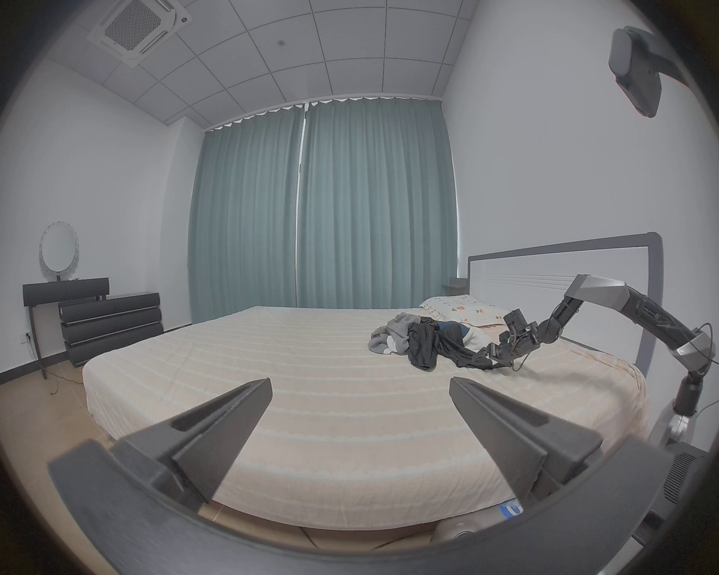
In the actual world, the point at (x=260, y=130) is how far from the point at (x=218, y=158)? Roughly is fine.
0.7 metres.
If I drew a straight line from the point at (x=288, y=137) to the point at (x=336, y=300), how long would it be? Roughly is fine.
2.0 metres.
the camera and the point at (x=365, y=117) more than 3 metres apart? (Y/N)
N.
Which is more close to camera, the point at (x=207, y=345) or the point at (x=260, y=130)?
The point at (x=207, y=345).
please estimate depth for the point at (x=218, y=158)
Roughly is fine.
2.0 metres.
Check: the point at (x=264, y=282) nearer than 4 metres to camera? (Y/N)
Y.
